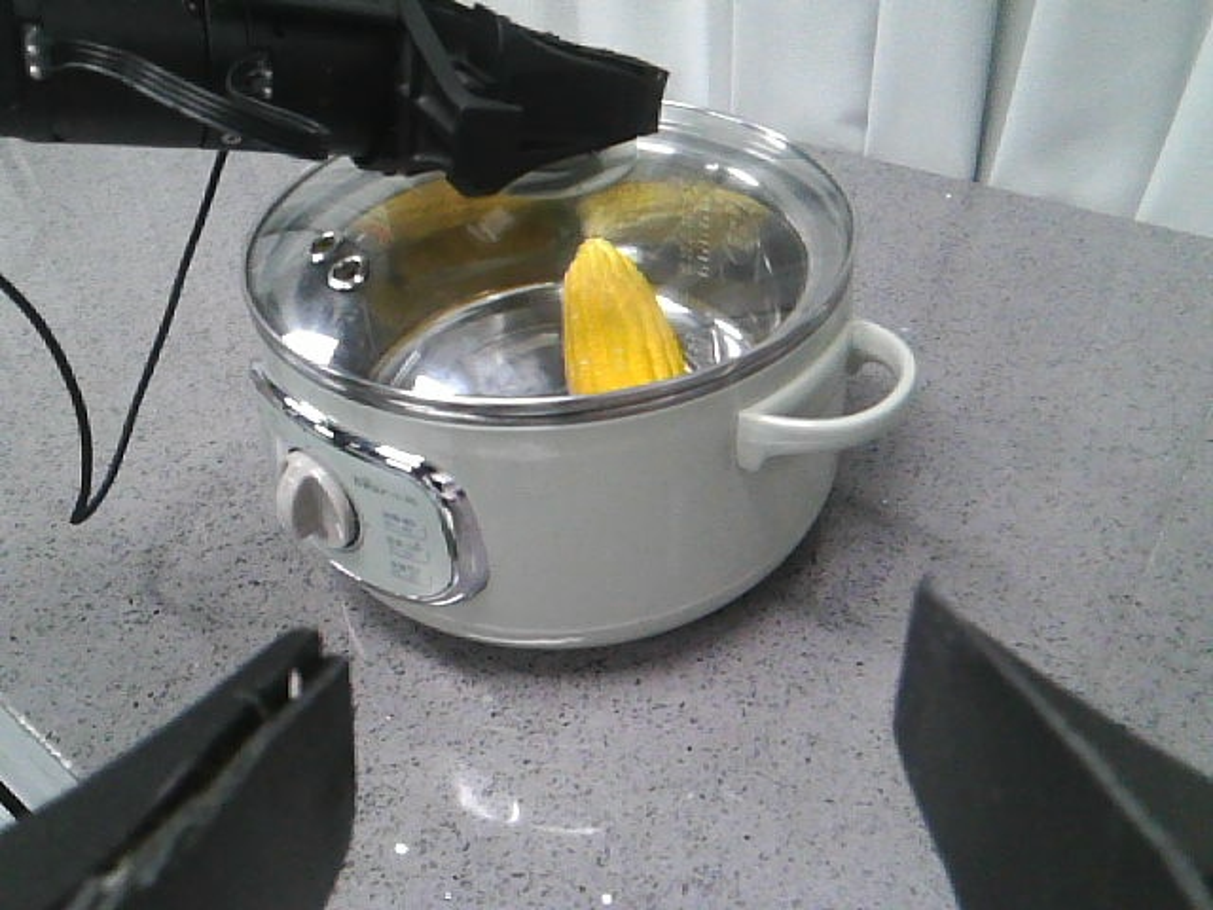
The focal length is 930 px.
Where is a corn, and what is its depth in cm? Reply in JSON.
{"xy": [616, 321], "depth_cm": 39.8}
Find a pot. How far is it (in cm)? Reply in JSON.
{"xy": [571, 493], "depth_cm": 30.5}
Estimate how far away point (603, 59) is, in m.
0.305
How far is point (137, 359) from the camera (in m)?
0.558
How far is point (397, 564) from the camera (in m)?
0.330
